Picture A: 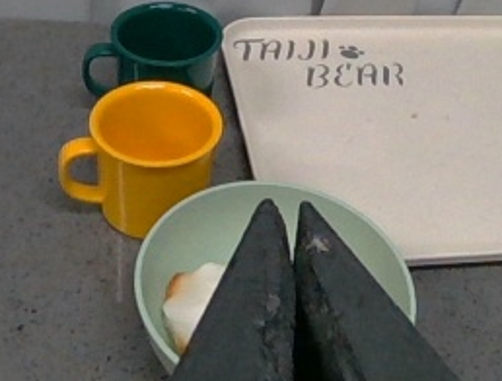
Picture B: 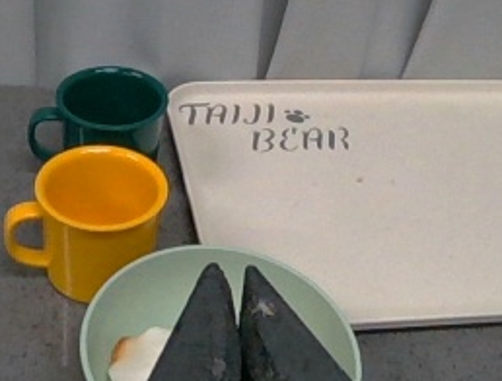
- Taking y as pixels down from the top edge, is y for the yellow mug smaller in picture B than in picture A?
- no
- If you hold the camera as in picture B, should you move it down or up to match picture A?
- down
